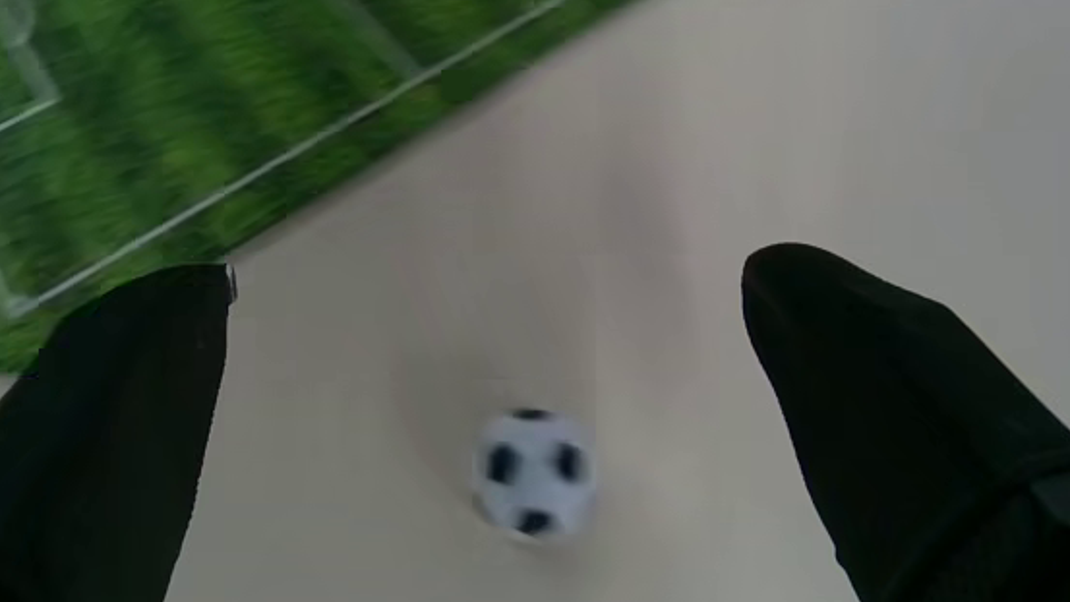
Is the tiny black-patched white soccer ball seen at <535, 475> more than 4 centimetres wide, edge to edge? No
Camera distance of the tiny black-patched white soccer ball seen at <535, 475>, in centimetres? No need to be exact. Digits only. 14
